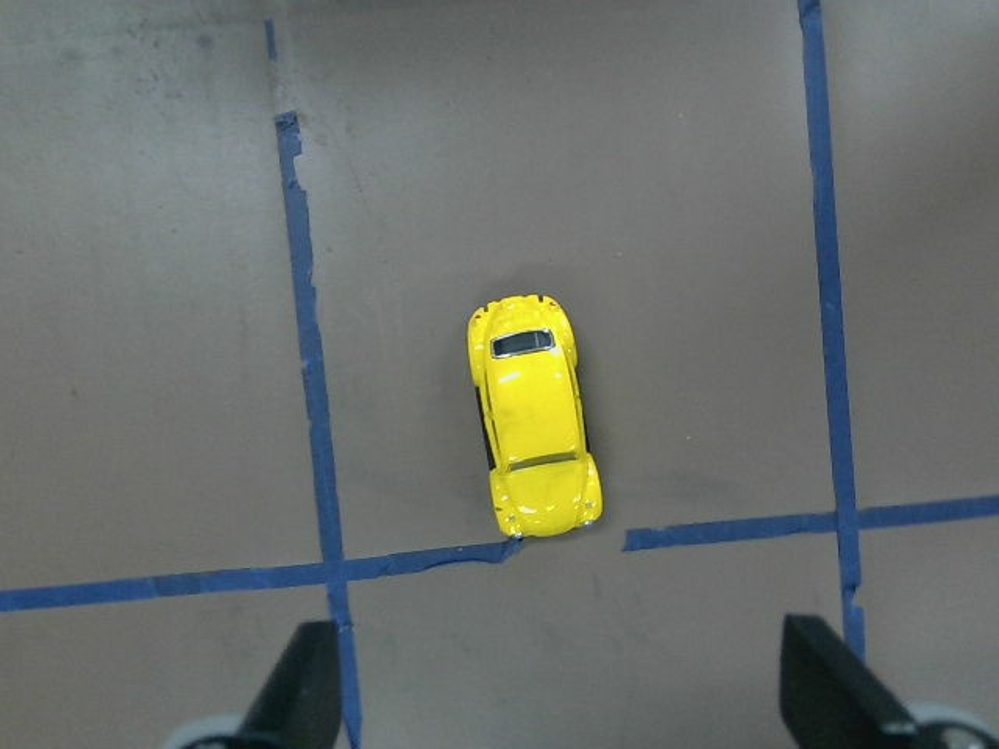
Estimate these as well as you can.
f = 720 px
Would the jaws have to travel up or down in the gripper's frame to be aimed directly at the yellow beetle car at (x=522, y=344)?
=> up
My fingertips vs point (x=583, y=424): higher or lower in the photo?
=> lower
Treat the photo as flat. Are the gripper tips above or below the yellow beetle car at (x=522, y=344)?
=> below
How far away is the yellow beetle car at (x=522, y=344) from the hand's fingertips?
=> ~16.1 cm
